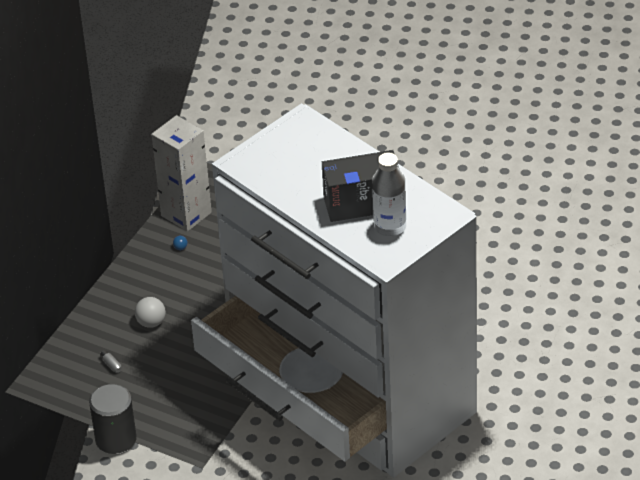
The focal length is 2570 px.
does the bowl seen at (x=308, y=372) sit further than 6 feet away from the lens
Reply YES or NO.
=> YES
Depth-wise, which is further back, the surface at (x=158, y=132) or the bottle seen at (x=389, y=197)? Tell me briefly.
=> That would be the surface at (x=158, y=132).
Let me know the depth of the box seen at (x=181, y=173). (in feet) Tell me briefly.
=> Around 15.9 feet.
What's the range from the camera to the ball seen at (x=150, y=312)? (in feet) Tell me briefly.
=> The camera is 15.6 feet from the ball seen at (x=150, y=312).
Camera-to-surface at (x=323, y=56) range? (in feet) Tell me briefly.
=> 17.5 feet or so.
